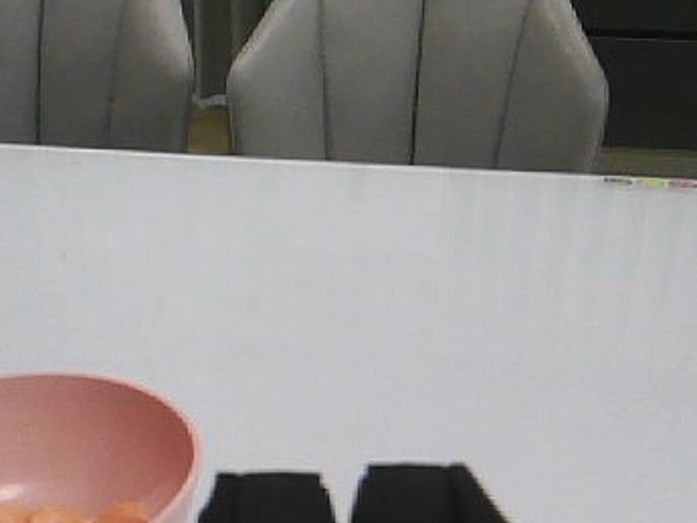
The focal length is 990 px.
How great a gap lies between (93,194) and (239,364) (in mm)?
316

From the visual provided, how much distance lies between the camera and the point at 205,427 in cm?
49.3

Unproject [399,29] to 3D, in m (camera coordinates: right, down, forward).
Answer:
(0.067, -0.311, 1.338)

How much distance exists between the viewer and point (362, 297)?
2.118ft

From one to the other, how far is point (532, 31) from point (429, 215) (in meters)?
0.564

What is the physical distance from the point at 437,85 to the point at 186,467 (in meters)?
1.023

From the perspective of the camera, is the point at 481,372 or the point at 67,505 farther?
the point at 481,372

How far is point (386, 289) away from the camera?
661 millimetres

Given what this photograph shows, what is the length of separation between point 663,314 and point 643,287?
0.043m

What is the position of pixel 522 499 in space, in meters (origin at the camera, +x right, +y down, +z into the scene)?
(0.078, 0.107, 0.451)

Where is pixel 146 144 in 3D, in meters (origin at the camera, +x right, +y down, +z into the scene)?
(-0.270, -0.156, 1.323)

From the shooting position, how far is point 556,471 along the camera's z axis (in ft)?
1.552

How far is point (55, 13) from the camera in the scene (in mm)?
1389

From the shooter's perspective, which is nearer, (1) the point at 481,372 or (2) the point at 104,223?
(1) the point at 481,372

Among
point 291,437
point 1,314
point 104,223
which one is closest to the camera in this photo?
point 291,437

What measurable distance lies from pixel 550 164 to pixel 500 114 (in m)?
0.104

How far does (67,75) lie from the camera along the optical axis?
4.564 feet

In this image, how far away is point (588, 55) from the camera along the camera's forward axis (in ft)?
4.055

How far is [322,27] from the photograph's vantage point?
131.8cm

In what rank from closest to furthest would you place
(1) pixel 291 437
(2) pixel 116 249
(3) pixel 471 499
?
(3) pixel 471 499 < (1) pixel 291 437 < (2) pixel 116 249

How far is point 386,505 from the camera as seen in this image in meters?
0.115

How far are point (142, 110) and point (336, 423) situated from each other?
905mm

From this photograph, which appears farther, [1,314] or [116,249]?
[116,249]
